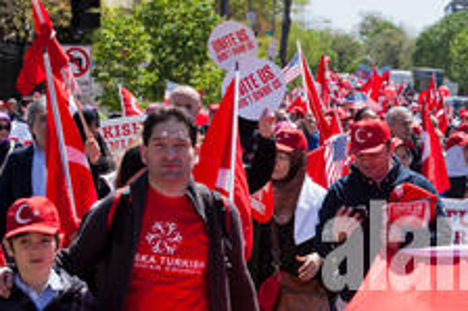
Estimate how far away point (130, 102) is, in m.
13.293
